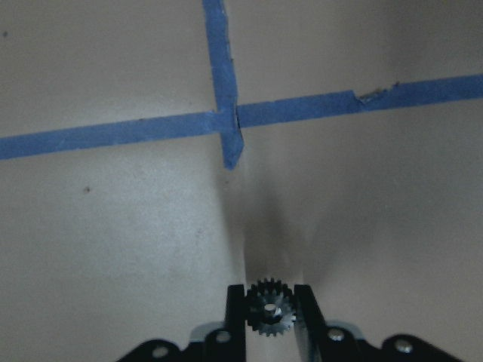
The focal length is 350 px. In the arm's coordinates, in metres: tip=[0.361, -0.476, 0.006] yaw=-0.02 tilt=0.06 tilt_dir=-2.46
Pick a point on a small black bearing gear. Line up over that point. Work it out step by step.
Small black bearing gear: at (270, 308)
Going straight down, the gripper lands at: (268, 307)
Gap right in the picture ≈ 0.001 m
Gap up in the picture ≈ 0.008 m
Picture right, in the arm's axes = (cos(yaw), sin(yaw)) = (cos(-0.02), sin(-0.02)) = (1.000, -0.020)
Picture up, in the arm's axes = (-sin(yaw), cos(yaw)) = (0.020, 1.000)
Move = gap right · picture right + gap up · picture up = 0.001 · (1.000, -0.020) + 0.008 · (0.020, 1.000) = (0.001, 0.008) m
New position = tip + move = (0.361, -0.476) + (0.001, 0.008) = (0.362, -0.468) m
Distance to move = √(0.001² + 0.008²) = 0.008 m
Lined up to begin with (within 0.02 m)? 0.008 < 0.02, so yes
